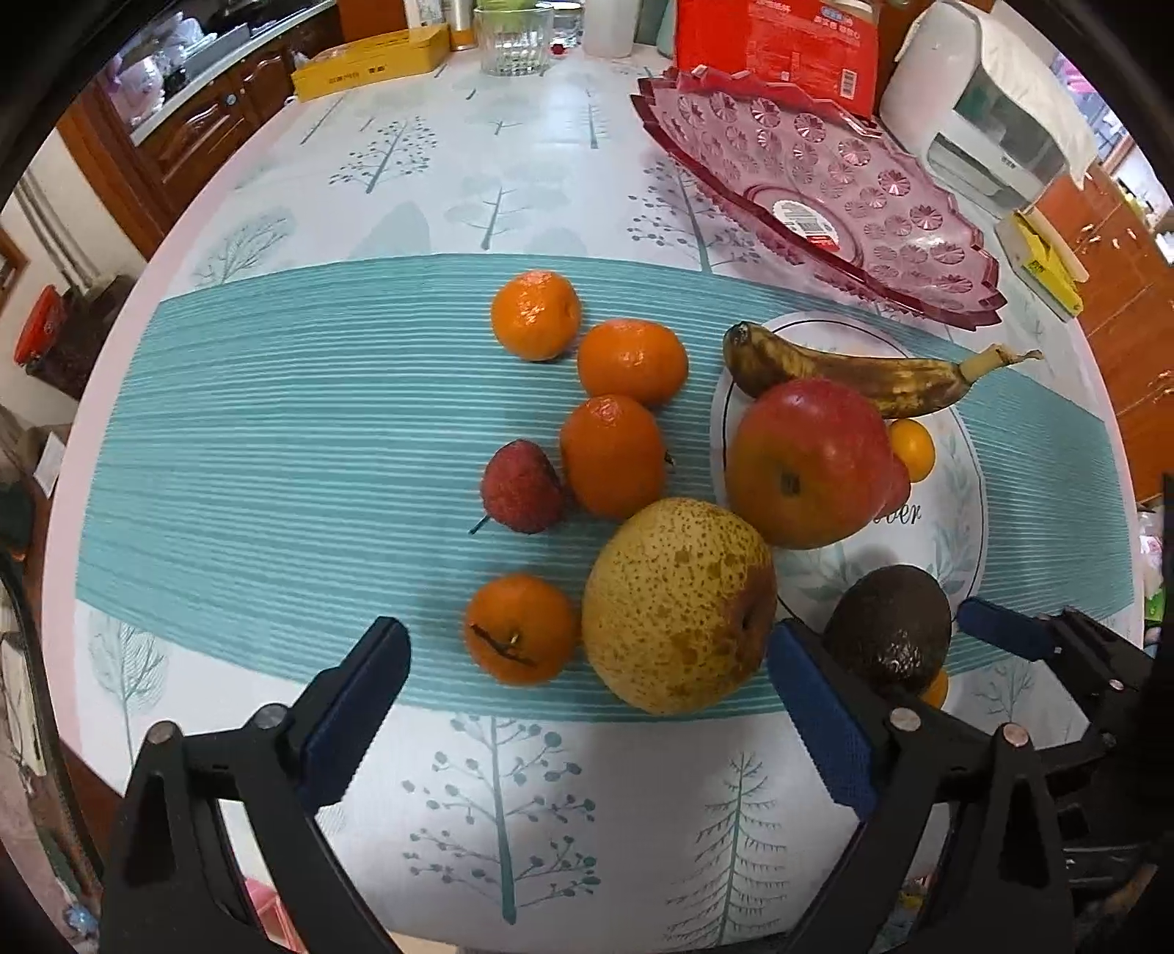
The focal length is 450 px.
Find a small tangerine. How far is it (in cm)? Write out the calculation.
Pixel: (521, 629)
Edges: (473, 597), (570, 662)
Span in the image = sqrt((570 - 473)^2 + (662 - 597)^2) = 117 px
Real span: about 4.0 cm
Depth = focal length * real span / span in the image = 450 * 4.0 / 117 = 15.4 cm
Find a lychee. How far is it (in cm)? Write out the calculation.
Pixel: (521, 486)
Edges: (495, 453), (546, 530)
Span in the image = sqrt((546 - 495)^2 + (530 - 453)^2) = 92 px
Real span: about 3.4 cm
Depth = focal length * real span / span in the image = 450 * 3.4 / 92 = 16.6 cm
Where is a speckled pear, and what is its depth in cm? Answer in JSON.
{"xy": [678, 605], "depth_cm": 12.0}
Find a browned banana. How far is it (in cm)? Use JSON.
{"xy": [866, 374], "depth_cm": 17.9}
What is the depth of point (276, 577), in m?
0.17
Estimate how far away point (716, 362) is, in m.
0.21
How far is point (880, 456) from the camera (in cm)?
14.0
